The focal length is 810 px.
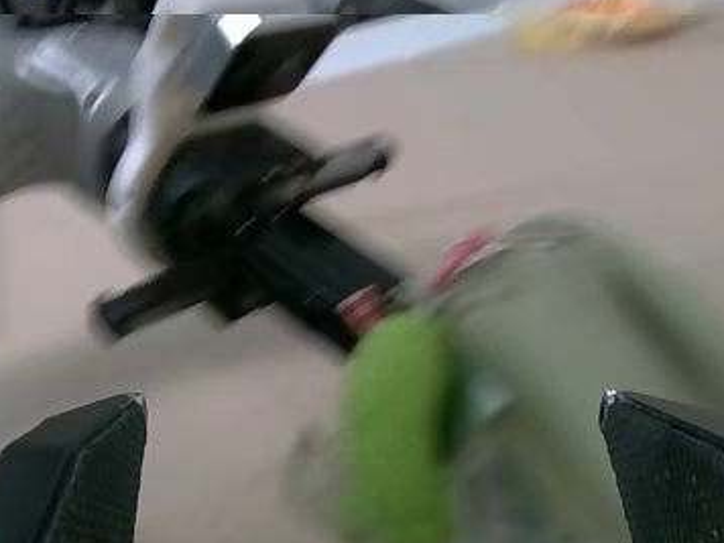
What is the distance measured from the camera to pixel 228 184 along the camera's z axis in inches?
9.58

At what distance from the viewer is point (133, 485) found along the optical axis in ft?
0.319

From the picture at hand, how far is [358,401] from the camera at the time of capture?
19.0 cm

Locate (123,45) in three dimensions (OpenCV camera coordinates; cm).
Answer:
(-8.0, -7.6, 27.2)

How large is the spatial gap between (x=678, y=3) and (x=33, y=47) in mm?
632

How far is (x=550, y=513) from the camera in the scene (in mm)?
189

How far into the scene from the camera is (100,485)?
80mm

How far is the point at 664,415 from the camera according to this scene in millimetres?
91

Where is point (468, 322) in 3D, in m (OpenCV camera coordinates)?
(0.025, 0.012, 0.192)

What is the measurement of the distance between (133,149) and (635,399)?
7.21 inches

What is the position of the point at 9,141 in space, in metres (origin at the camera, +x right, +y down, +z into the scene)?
(-0.122, -0.045, 0.274)

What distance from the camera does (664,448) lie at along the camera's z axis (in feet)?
0.294

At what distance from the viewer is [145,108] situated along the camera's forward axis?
23.7 centimetres

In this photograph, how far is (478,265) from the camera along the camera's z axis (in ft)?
0.694
